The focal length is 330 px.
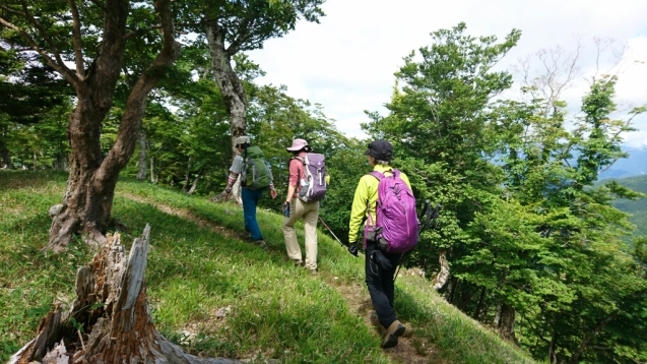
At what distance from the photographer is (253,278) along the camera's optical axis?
5.10 metres

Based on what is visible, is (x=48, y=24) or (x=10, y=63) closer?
(x=48, y=24)

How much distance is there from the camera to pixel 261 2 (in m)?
5.48

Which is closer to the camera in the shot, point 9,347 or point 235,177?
point 9,347

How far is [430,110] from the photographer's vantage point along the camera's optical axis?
69.8 ft

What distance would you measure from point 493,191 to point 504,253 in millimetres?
4338

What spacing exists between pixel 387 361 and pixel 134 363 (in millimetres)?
2692

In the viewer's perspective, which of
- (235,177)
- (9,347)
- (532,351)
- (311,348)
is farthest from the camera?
(532,351)

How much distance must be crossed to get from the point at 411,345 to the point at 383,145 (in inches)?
108

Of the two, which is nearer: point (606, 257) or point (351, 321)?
point (351, 321)

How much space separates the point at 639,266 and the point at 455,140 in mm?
11129

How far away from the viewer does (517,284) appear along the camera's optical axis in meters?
16.8

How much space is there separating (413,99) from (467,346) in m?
19.6

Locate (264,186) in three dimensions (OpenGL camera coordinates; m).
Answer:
(-1.24, -0.10, -6.85)

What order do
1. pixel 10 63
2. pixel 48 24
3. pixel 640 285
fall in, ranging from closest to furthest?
1. pixel 48 24
2. pixel 10 63
3. pixel 640 285

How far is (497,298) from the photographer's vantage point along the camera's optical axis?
19.7m

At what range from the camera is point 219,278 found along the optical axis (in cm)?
490

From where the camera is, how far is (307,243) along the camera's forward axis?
613 cm

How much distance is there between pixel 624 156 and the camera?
15.3 m

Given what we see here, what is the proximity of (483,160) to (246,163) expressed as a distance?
17881mm

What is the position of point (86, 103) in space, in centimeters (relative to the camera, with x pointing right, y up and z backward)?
(-355, 118, -489)

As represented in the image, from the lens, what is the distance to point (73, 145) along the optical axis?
16.4ft

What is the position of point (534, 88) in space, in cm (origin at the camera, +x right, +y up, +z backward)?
(1316, 579, -2031)
